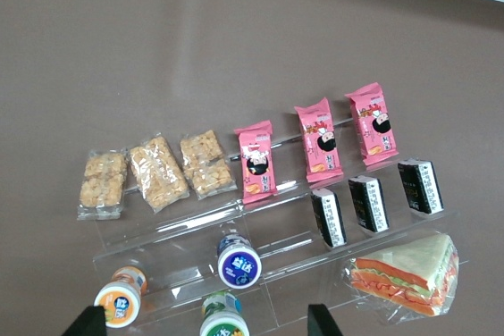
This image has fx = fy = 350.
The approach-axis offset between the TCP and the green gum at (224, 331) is 207 millimetres.
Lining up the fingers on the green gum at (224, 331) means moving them 1 millimetre right and 129 millimetres down.
